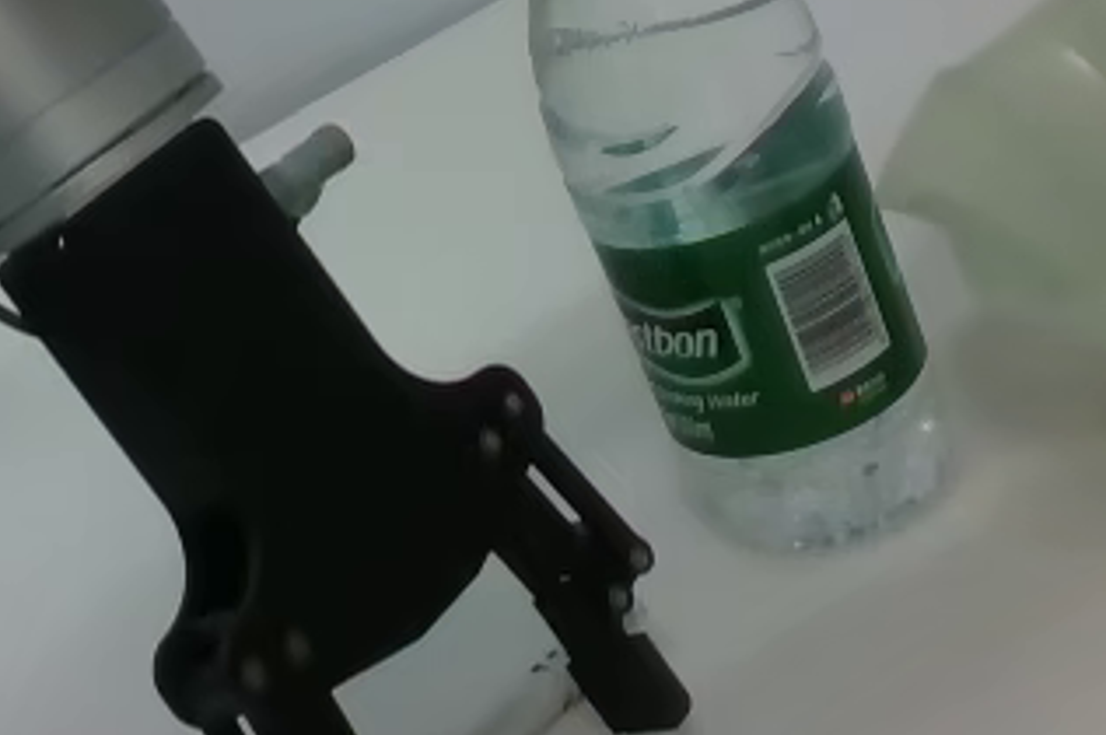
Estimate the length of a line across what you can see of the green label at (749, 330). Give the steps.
Real size ≈ 5.6 cm
Edge pixels: (646, 369), (899, 274)
Size in the image = √((899 - 646)² + (369 - 274)²) = 270 px
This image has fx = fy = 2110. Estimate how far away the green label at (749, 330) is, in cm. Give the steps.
Distance = focal length · real size / size in the image = 2110 · 5.6 / 270 = 43.8 cm
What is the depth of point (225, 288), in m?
0.342
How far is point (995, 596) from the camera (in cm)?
42.4
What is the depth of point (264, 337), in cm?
34.5
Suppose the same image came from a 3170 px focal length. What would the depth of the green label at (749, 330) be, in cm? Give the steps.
Distance = focal length · real size / size in the image = 3170 · 5.6 / 270 = 65.7 cm
